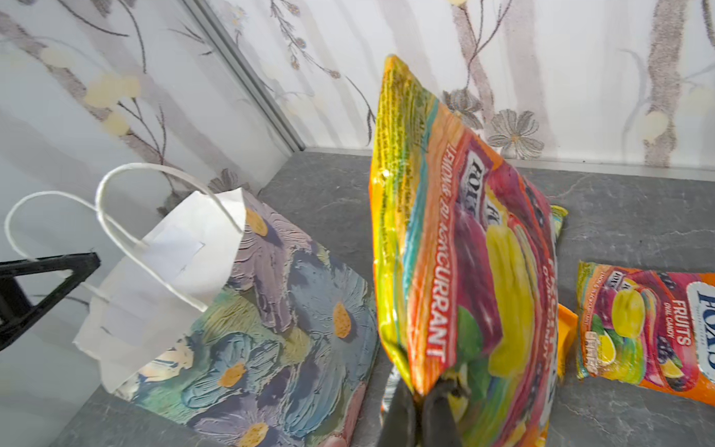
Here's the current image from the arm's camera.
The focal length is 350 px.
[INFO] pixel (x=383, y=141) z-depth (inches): 4
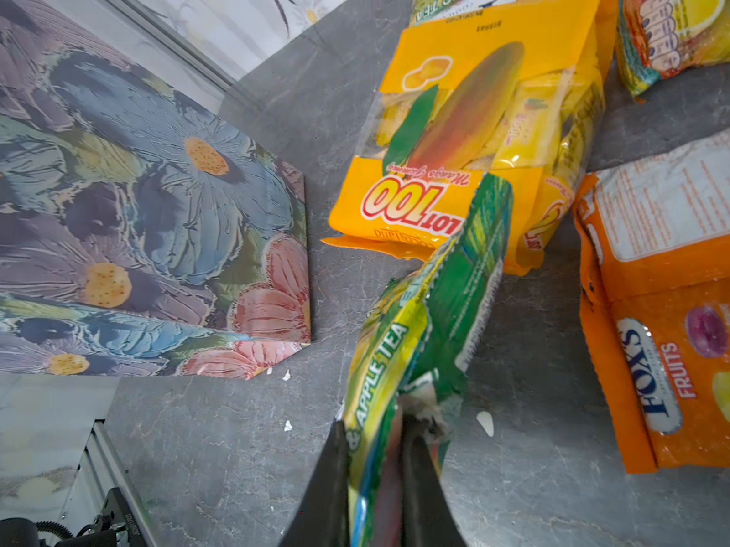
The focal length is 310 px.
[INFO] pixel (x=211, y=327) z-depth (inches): 9
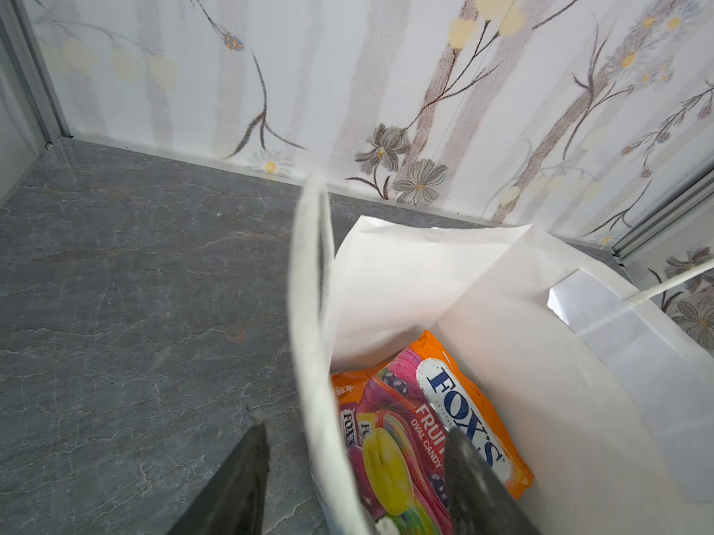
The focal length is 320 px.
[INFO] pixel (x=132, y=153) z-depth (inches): 19
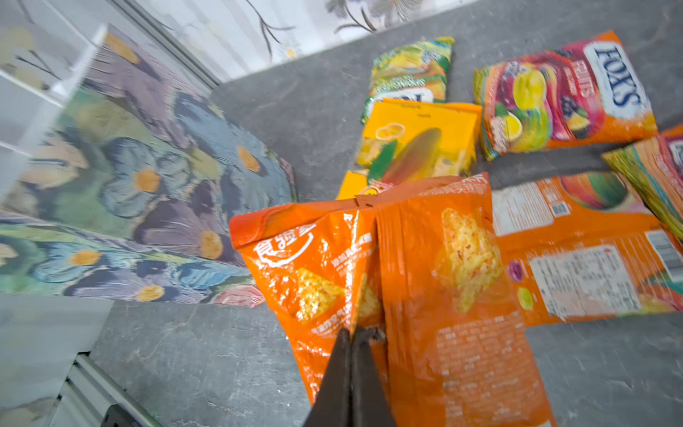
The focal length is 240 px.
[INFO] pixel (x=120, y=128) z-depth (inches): 7
